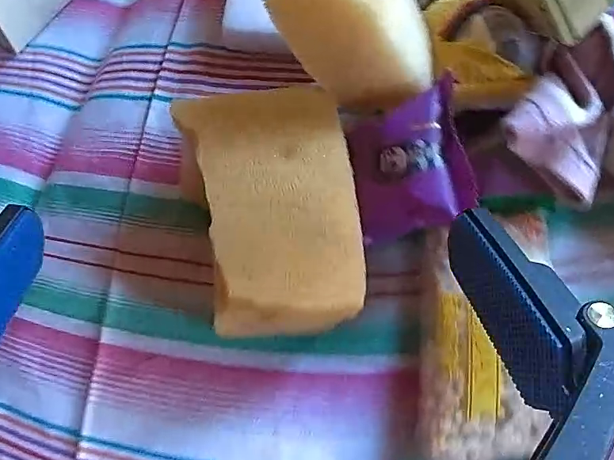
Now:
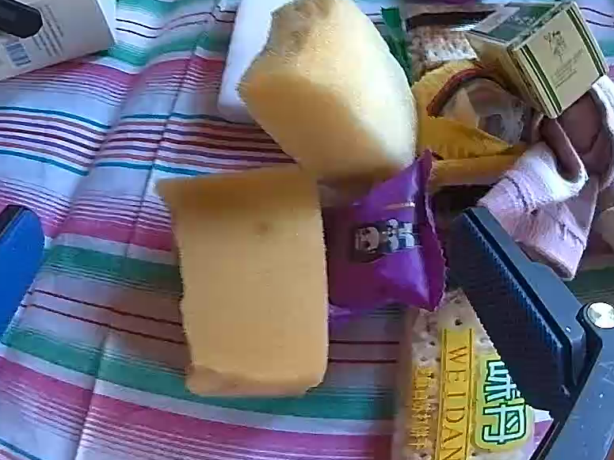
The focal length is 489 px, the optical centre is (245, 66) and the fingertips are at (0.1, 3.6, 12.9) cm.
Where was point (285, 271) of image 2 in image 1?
[314, 195]
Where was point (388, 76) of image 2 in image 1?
out of view
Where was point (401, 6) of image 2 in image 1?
out of view
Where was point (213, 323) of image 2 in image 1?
[243, 252]
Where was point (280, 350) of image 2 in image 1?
[316, 278]
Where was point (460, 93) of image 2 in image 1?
[475, 19]
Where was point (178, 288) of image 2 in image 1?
[195, 219]
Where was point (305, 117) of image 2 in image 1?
[331, 31]
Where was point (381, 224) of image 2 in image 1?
[407, 144]
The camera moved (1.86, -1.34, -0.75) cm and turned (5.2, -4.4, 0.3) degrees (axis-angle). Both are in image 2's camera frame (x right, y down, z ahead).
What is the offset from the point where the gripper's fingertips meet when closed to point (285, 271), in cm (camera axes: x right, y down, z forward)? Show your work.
In image 1: (314, 195)
Lens distortion: large, but it has little effect on this depth
Corrected for the turn = (314, 195) rotated by (-5.2, 4.4, -0.3) degrees = (356, 246)
Parallax in x = 356 - 285 = 71 px
Pixels from centre = 356 - 245 = 111 px
Depth = (focal length · move right - pixels from centre · move ahead) / parallax = (489 · 1.86 - 111 · (-0.75)) / 71 = (909.54 - (-83.25)) / 71 = 992.79 / 71 = 14.0 cm
Right of the camera ≈ 1.2 cm
Down from the camera ≈ 6.3 cm
Offset = (right, down, depth) - fingertips = (1.2, 6.3, 14.0) - (0.1, 3.6, 12.9) = (1.1, 2.7, 1.1) cm
Would closing now pinch that exact spot? no
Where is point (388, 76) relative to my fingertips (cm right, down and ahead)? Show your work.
In image 1: out of view, so can't triangulate
Estimated depth ≈ 17.5 cm
Right of the camera ≈ 5.3 cm
Down from the camera ≈ 0.4 cm
Offset = (right, down, depth) - fingertips = (5.3, 0.4, 17.5) - (0.1, 3.6, 12.9) = (5.2, -3.2, 4.6) cm
Would closing now pinch that exact spot? no
